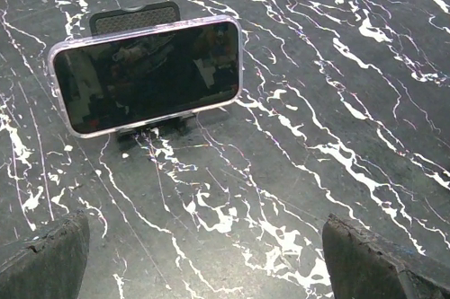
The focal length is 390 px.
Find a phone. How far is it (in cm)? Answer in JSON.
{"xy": [148, 75], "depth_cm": 30.4}
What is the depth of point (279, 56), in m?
0.416
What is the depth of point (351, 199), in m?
0.334
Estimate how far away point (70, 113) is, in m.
0.297
